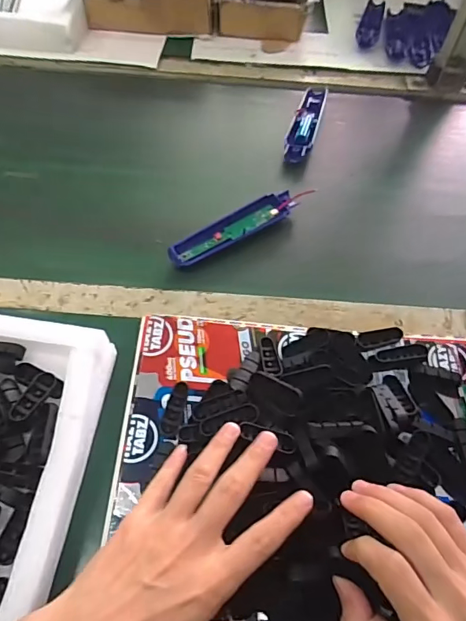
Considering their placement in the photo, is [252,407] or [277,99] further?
[277,99]

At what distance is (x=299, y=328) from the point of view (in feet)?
1.452

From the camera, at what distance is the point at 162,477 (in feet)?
1.055

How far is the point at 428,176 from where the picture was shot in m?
0.667

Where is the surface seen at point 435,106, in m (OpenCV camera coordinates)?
(0.337, -0.340, 0.730)

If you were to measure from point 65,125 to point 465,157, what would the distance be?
0.591 m

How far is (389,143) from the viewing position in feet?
2.268

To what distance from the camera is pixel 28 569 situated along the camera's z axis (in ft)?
0.962

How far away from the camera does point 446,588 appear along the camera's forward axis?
25.3 cm

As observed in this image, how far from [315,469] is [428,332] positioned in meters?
0.221

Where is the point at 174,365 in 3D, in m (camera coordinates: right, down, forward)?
(-0.055, 0.051, 0.410)

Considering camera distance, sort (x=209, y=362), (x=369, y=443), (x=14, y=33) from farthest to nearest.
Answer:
(x=14, y=33)
(x=209, y=362)
(x=369, y=443)

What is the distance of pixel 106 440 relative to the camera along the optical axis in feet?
1.252

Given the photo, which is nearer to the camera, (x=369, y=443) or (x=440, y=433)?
(x=369, y=443)

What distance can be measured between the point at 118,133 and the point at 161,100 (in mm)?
90

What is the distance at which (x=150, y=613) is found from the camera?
24.5 cm

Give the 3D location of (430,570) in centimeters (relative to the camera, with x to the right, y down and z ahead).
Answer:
(11.6, 15.3, 25.8)

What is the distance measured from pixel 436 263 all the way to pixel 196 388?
0.417 metres

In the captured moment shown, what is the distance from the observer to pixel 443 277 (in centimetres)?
61.3

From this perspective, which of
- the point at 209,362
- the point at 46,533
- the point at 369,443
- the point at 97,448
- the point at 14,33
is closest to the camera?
the point at 46,533

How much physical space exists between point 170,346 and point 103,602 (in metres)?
0.215

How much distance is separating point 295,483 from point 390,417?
0.337 feet
